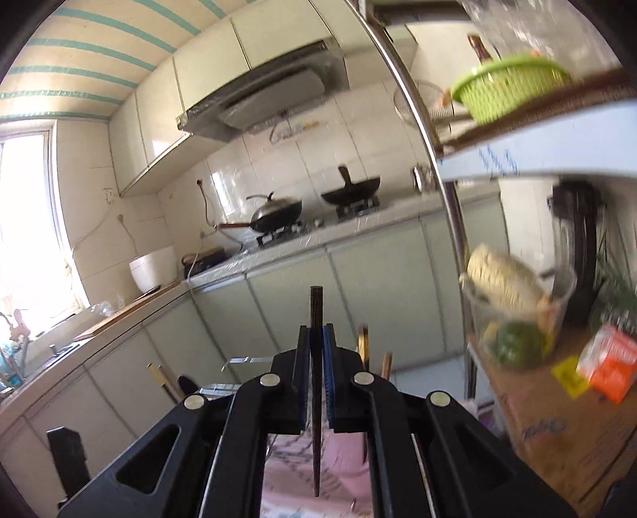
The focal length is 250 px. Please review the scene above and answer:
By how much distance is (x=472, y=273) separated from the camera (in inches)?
16.01

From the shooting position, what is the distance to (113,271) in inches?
46.94

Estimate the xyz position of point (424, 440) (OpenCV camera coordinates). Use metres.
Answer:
(0.036, 0.055, 0.061)

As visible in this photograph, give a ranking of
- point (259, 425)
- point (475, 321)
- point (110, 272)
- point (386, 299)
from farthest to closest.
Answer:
1. point (110, 272)
2. point (386, 299)
3. point (475, 321)
4. point (259, 425)

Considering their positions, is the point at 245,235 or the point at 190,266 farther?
the point at 245,235

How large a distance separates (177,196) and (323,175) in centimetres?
117.2

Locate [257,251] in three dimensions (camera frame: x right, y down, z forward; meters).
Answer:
(-0.270, -0.092, 1.105)

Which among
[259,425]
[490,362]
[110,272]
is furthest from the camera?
[110,272]

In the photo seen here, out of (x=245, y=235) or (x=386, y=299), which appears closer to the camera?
(x=386, y=299)

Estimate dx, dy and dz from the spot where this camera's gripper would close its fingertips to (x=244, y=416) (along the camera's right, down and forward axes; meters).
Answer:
(-0.023, 0.007, -0.067)

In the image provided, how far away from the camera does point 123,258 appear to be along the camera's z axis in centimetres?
129.1

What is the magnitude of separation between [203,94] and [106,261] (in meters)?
1.182

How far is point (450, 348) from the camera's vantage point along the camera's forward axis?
100.4 centimetres

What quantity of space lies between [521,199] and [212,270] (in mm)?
1357

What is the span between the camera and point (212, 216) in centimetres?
165.6

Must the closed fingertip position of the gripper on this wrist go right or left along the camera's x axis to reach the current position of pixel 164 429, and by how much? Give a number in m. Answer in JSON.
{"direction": "left", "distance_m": 0.048}

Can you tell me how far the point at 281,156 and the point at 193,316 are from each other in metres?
1.093

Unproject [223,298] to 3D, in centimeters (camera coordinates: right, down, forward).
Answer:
(-46.3, 13.6, 115.8)

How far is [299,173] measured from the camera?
1449 mm

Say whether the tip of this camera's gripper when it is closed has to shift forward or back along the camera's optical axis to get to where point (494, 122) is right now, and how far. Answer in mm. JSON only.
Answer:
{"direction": "forward", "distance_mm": 34}

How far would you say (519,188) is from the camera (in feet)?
1.975

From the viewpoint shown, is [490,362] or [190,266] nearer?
[490,362]

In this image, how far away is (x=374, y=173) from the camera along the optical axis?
1.358m

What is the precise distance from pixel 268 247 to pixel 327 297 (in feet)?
1.088

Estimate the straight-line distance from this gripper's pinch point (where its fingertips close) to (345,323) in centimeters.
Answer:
96.6

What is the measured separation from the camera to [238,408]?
0.065m

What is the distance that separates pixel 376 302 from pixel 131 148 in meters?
1.827
